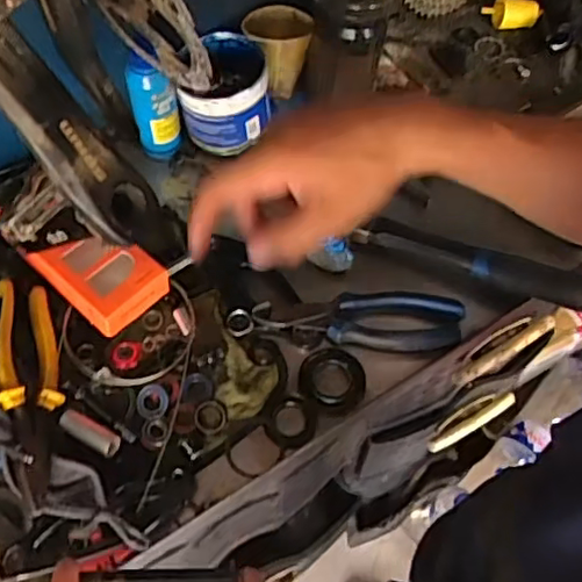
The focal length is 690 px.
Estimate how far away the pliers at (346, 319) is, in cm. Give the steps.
Edge pixels: (254, 311), (461, 327)
Physical size parallel to the image plane ≈ 19.7 cm
Size in pixels = √((461 - 254)² + (327 - 311)²) = 208 px
Depth = focal length · physical size / size in pixels = 690 · 19.7 / 208 = 65.4 cm
